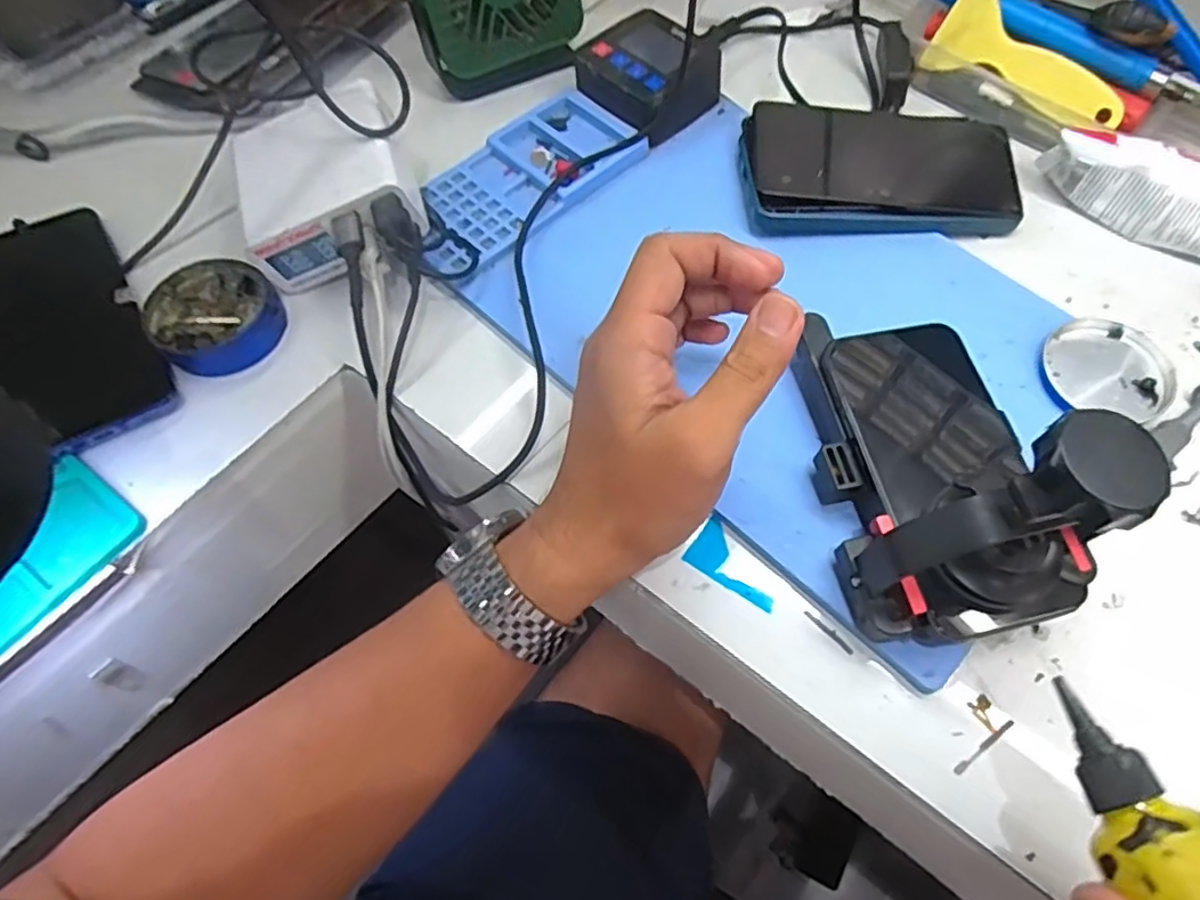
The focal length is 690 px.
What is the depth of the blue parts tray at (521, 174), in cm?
40.6
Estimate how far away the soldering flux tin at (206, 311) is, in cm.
36.0
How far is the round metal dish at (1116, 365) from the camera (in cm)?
35.8
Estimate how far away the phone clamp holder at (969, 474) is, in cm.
28.6
